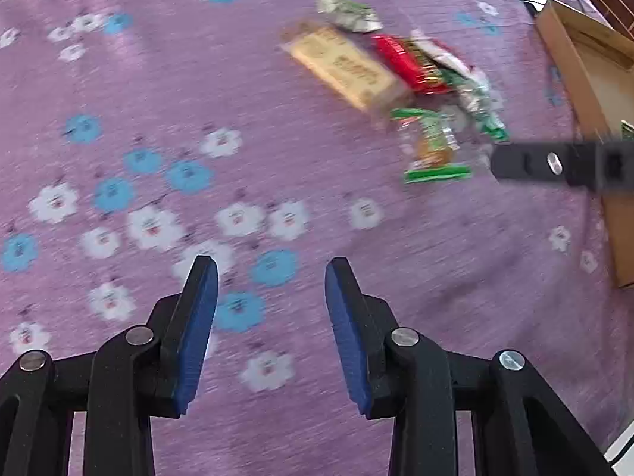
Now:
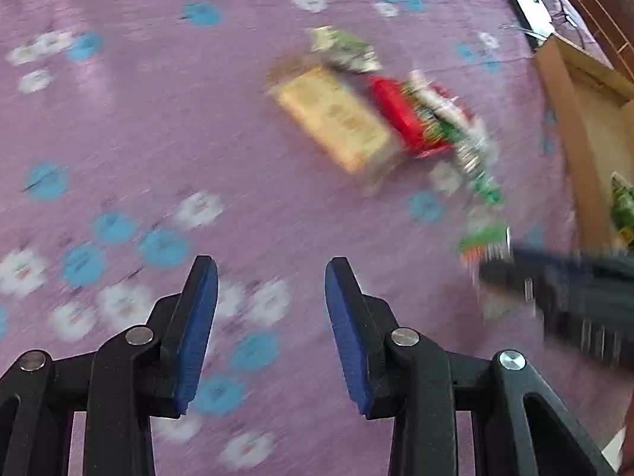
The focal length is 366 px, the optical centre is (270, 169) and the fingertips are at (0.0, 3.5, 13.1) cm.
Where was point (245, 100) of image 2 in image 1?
[260, 56]
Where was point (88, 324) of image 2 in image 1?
[117, 243]
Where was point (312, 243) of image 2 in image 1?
[328, 168]
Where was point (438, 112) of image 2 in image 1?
[438, 59]
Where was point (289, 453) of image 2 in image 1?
[312, 375]
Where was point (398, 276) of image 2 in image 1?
[411, 202]
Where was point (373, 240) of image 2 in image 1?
[384, 168]
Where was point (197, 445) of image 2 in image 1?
[215, 365]
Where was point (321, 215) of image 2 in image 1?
[334, 146]
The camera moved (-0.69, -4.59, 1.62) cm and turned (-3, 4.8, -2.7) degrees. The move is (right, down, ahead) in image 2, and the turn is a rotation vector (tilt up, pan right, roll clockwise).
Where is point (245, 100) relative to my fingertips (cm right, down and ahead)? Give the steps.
Same point in image 1: (260, 56)
Lens distortion: small
Without the rotation = (260, 56) rotated by (3, -4.8, 2.7) degrees = (235, 33)
Parallax in y = 33 − 100 = -67 px
Pixels from centre = 33 − 169 = -136 px
Depth = (focal length × move down − pixels from centre × move ahead) / parallax = (366 × (-4.59) − (-136) × 1.62) / (-67) = (-1679.94 − (-220.32)) / (-67) = -1459.62 / (-67) = 21.8 cm
Right of the camera = (x − centre x) × depth / focal length = (245 − 270) × 21.8 / 366 = -1.5 cm
Down from the camera = (y − centre y) × depth / focal length = (100 − 169) × 21.8 / 366 = -4.1 cm
From the fingertips = (right, down, depth) − fingertips = (-1.5, -4.1, 21.8) − (0.0, 3.5, 13.1) = (-1.5, -7.6, 8.7) cm
Between the fingers? no
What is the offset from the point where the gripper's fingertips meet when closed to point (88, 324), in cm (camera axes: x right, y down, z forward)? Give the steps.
Same point in image 1: (117, 243)
Lens distortion: too large to triangulate
Estimated depth ≈ 14.0 cm
Right of the camera ≈ -8.2 cm
Down from the camera ≈ 7.0 cm
From the fingertips = (right, down, depth) − fingertips = (-8.2, 7.0, 14.0) − (0.0, 3.5, 13.1) = (-8.2, 3.5, 0.9) cm
Between the fingers? no
